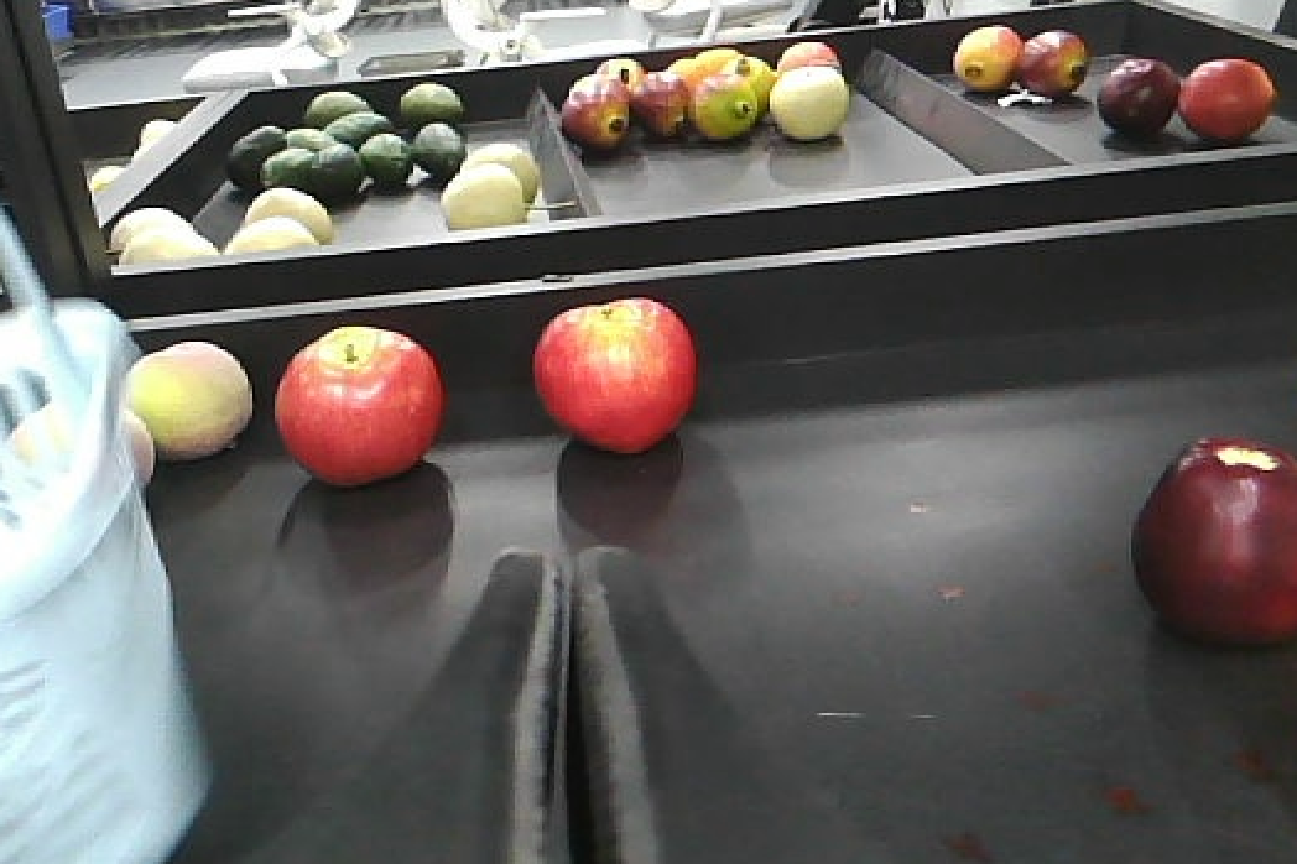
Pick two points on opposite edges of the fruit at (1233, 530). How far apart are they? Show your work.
Physical size ≈ 8.2 cm
Endpoints: (1233, 441), (1233, 642)
Size in pixels = 642 - 441 = 201 px
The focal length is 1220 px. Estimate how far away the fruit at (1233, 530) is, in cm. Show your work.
Distance = focal length · physical size / size in pixels = 1220 · 8.2 / 201 = 49.8 cm
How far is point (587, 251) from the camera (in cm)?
93.0
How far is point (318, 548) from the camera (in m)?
0.68
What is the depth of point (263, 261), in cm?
93.2
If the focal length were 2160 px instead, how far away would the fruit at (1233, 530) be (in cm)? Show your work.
Distance = focal length · physical size / size in pixels = 2160 · 8.2 / 201 = 88.1 cm
